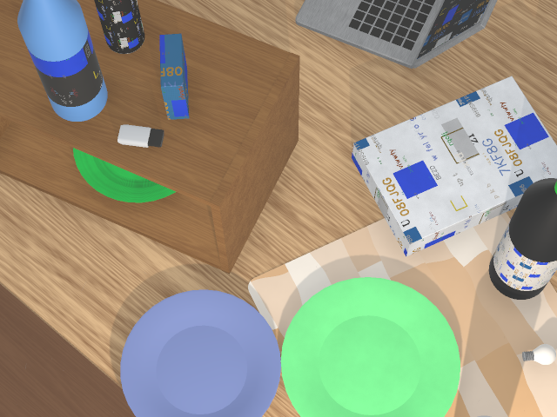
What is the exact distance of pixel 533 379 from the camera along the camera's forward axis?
1.490 meters

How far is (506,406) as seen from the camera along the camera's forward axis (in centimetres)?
147.5

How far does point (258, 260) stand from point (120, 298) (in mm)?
211

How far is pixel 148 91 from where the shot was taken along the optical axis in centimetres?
140.0

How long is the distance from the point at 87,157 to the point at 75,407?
0.800 metres

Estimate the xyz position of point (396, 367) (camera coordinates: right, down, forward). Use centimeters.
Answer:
(16.8, 22.8, 149.4)

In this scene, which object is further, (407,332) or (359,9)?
(359,9)

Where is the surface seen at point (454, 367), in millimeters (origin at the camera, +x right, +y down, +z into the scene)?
(249, 224, 1479)

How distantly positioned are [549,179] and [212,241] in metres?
0.507

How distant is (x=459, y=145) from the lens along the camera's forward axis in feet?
5.187

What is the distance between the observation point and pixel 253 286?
1.550 meters

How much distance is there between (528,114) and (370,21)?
30.8 cm

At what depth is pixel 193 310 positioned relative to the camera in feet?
5.002

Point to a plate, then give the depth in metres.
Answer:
[370,353], 1.503 metres

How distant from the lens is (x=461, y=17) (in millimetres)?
1604

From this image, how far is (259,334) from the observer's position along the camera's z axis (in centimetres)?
150.5

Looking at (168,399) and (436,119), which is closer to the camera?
(168,399)

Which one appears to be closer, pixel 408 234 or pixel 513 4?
pixel 408 234
